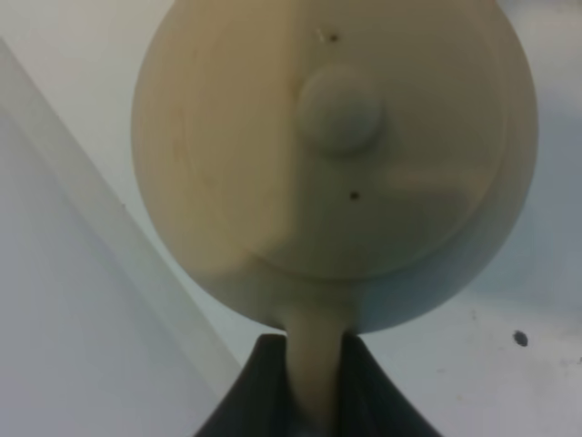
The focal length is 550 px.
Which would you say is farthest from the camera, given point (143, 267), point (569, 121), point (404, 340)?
point (143, 267)

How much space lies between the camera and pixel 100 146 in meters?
0.35

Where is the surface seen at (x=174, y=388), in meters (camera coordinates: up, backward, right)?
(-0.123, -0.397, -0.082)

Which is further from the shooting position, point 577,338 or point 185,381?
point 185,381

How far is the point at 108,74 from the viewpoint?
307mm

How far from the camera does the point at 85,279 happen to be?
1.219ft

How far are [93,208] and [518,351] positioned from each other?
0.889ft

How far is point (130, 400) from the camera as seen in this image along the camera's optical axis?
1.256 ft

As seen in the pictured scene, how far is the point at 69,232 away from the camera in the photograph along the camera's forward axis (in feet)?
1.21

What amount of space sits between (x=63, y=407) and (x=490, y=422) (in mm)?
263

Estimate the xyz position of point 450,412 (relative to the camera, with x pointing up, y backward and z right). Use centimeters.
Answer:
(-10.1, -28.5, 8.2)

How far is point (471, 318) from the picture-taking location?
240 mm

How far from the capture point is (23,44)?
0.34m

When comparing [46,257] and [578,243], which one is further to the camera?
[46,257]

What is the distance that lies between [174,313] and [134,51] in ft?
0.60

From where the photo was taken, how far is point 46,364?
0.36 metres

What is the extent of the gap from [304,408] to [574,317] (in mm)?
157

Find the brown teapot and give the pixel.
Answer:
(336, 164)
